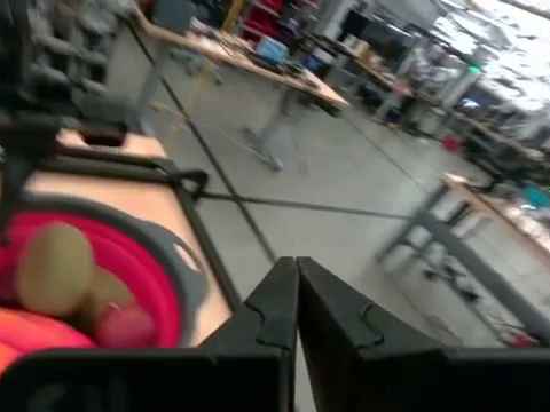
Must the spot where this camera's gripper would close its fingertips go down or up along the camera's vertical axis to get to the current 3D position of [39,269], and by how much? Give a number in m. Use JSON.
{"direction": "down", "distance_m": 0.027}

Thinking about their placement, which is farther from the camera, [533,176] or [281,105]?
[281,105]

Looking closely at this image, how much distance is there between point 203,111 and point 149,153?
2.918m

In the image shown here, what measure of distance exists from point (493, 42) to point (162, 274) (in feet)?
19.147

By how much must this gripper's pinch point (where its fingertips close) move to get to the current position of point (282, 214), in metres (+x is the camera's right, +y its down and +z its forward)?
(0.046, 0.046, 2.687)

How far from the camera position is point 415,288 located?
2.840 meters

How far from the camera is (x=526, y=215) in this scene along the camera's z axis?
2.488 metres

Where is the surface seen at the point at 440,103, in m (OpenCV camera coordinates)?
(2.435, -1.515, 5.538)

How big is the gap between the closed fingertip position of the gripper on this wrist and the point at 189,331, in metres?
0.199

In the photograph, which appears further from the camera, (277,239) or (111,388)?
(277,239)

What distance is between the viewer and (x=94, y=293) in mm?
289

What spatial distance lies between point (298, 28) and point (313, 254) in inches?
148.49

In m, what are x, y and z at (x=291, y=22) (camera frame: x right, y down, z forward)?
(0.219, -2.513, 5.036)

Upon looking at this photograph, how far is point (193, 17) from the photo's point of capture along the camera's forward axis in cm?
213.1

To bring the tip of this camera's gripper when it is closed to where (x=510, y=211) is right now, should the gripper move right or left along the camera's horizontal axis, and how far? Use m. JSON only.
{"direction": "right", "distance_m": 1.504}

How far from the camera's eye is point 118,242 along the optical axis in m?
0.338

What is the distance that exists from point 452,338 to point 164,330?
269.0 cm

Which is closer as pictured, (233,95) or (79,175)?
(79,175)

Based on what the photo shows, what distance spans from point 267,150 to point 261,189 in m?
0.586

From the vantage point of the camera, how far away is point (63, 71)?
1875 mm

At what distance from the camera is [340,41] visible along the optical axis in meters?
5.487

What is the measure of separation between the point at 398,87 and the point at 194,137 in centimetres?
383.5

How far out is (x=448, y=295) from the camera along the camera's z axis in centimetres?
281.0

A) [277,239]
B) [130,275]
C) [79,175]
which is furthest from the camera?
[277,239]

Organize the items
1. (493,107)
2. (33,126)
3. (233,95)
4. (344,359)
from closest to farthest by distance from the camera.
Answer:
(344,359) < (33,126) < (233,95) < (493,107)

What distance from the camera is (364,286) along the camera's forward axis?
8.474ft

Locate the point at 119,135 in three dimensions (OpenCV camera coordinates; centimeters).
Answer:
(-10.6, -4.8, 24.6)
